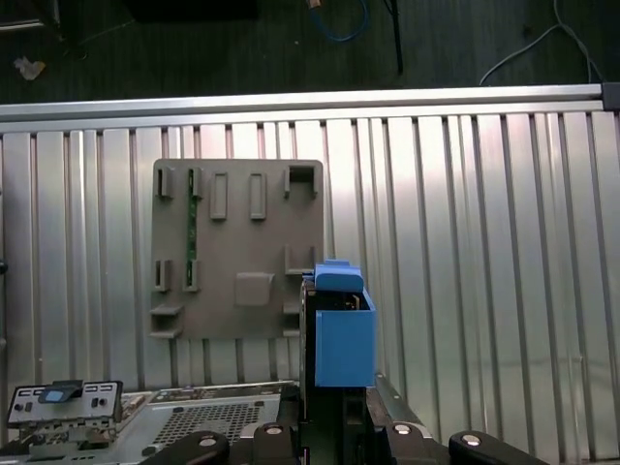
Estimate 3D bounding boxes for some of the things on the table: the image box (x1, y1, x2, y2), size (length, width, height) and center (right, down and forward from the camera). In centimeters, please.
- gray plastic tray: [150, 160, 324, 338]; [21.3, 19.8, 14.5]; [-8.2, 1.5, 39.8] cm

